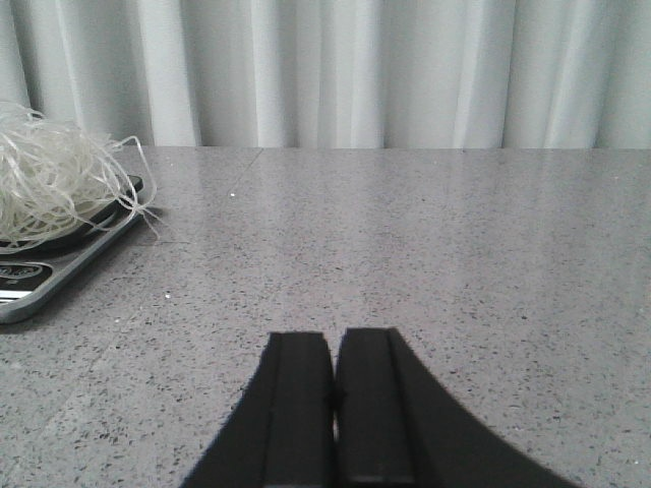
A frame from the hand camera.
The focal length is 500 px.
camera to point (385, 242) distance pls
(in cm) Round it. Leave out the unit.
41
What distance separates point (202, 445) from the camera (cm)? Round it. Leave out the unit.
22
Tell me how far into the scene point (567, 219) sits, measured from the camera. (in cm) Round it. Leave out the unit.
46
